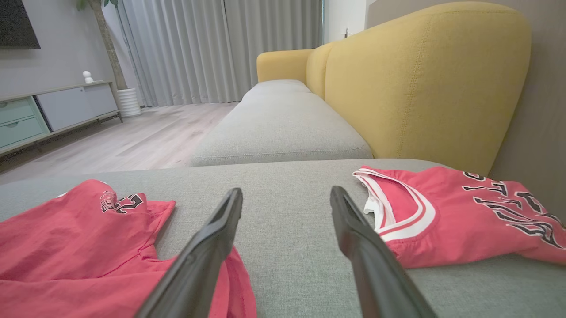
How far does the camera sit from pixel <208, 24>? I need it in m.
3.13 m
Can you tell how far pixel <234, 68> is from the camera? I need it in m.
3.42 m
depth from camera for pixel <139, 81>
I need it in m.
3.48 m
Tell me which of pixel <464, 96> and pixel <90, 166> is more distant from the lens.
pixel <90, 166>
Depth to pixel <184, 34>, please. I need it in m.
3.19 m
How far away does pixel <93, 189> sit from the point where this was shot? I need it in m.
0.27 m
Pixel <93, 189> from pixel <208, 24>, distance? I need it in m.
3.74 m
